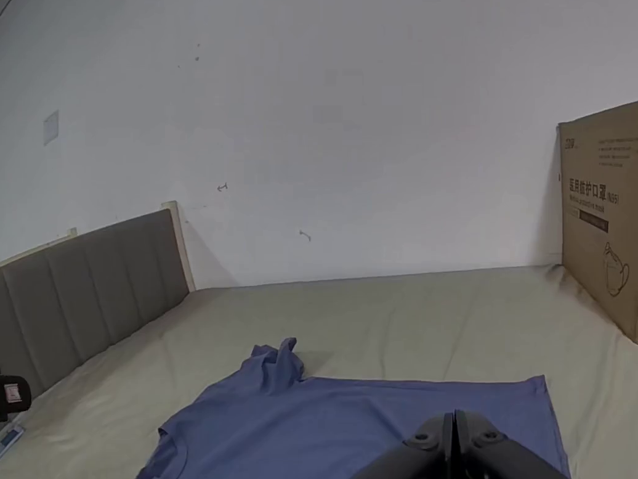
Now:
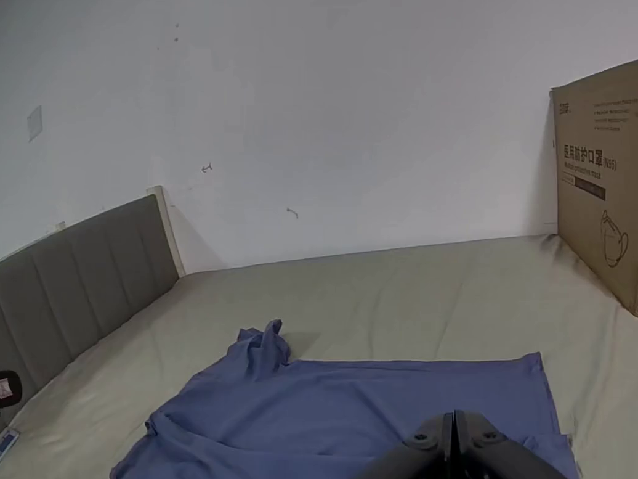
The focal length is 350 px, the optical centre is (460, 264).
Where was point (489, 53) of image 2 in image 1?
[499, 88]
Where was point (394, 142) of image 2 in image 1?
[406, 171]
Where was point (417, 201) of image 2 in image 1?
[427, 229]
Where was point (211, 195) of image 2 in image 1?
[226, 214]
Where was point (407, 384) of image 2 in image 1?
[417, 403]
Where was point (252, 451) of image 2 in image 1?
[266, 460]
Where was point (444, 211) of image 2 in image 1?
[452, 240]
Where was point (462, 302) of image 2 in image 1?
[470, 328]
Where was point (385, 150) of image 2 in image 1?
[398, 179]
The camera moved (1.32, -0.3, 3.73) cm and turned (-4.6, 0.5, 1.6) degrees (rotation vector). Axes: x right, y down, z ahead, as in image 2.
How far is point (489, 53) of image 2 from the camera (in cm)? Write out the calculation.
Same point in image 1: (499, 88)
Lens distortion: too large to triangulate
Estimated depth ≈ 99.3 cm
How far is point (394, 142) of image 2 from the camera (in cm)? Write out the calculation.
Same point in image 1: (406, 171)
Lens distortion: small
Without the rotation = (406, 171) rotated by (4.6, -0.5, -1.6) degrees = (398, 142)
Disparity in x = 398 - 394 = 4 px, too small to triangulate
Estimated depth ≈ 108.1 cm
